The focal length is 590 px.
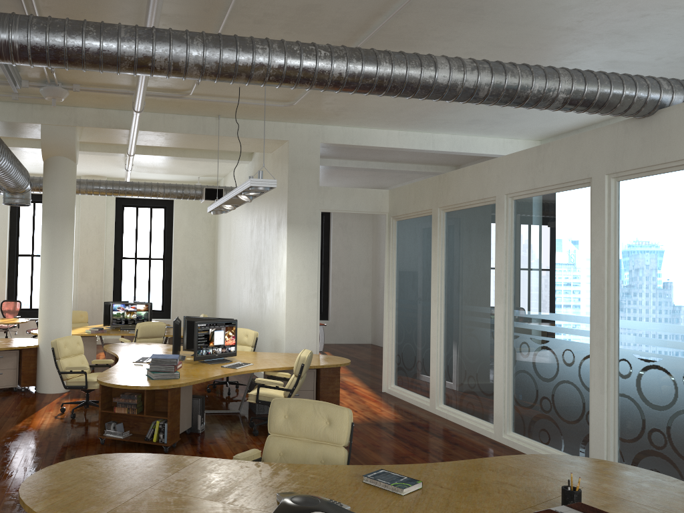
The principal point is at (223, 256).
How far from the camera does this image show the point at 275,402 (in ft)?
14.4

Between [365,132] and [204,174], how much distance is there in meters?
5.73

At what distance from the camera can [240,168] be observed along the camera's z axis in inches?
530

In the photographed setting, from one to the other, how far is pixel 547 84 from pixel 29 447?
19.9 feet

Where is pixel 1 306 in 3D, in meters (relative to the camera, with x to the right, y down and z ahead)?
(-5.53, 1.24, 14.71)

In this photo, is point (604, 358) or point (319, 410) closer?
point (319, 410)

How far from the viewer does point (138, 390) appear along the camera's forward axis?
21.9ft

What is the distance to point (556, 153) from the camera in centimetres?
626

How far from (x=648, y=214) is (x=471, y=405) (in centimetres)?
343

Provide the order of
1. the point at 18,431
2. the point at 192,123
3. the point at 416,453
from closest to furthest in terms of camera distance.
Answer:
the point at 416,453, the point at 18,431, the point at 192,123

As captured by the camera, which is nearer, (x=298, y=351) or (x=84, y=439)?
(x=84, y=439)

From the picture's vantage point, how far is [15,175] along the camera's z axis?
955 centimetres

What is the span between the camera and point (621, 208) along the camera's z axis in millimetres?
5526

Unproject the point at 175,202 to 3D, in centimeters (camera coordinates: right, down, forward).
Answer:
(-133, -148, 1632)

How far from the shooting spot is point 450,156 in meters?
12.1

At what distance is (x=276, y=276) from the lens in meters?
10.2

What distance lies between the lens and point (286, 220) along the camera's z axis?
972 cm

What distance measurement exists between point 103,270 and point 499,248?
10741 millimetres

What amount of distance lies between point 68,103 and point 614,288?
738 centimetres

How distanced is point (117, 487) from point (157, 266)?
69.2ft

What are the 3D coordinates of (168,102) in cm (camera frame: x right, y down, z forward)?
(-81, -228, 877)

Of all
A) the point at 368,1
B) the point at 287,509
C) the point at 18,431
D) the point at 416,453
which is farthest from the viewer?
the point at 18,431

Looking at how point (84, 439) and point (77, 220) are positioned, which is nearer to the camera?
point (84, 439)
